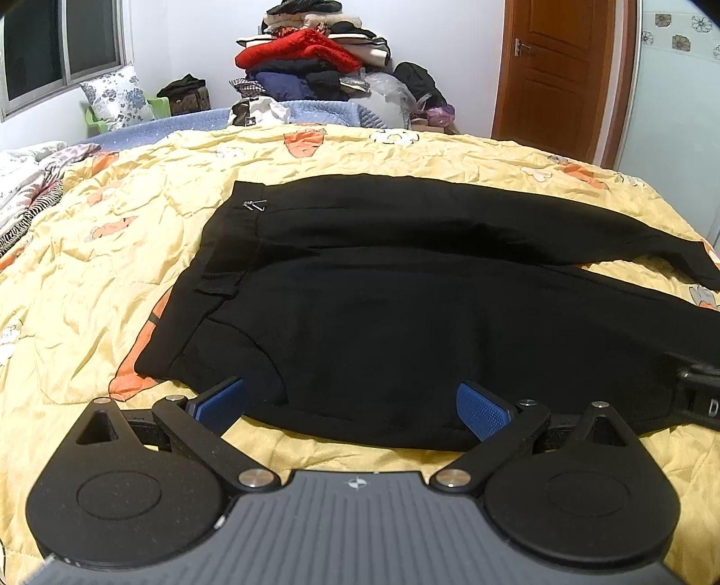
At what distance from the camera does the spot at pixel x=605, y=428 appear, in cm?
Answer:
Roughly 7.4 centimetres.
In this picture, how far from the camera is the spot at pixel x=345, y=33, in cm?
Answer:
Roughly 150.2 centimetres.
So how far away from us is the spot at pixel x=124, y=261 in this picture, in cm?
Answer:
Roughly 32.0 centimetres.
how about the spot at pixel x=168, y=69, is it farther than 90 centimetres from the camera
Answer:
Yes.
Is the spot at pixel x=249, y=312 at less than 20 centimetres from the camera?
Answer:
No.
